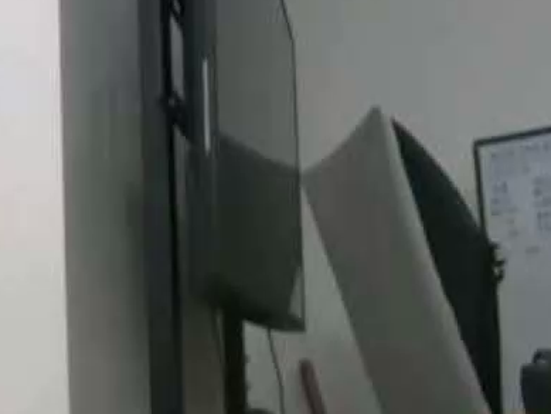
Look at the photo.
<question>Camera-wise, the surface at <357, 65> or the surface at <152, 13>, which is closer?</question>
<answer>surface at <152, 13></answer>
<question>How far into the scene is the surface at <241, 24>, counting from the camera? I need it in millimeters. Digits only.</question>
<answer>994</answer>
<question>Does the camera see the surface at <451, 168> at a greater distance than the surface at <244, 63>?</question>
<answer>Yes</answer>
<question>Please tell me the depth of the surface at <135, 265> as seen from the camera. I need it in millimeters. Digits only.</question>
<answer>1049</answer>
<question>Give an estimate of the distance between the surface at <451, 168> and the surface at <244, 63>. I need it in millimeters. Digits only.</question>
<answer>1901</answer>
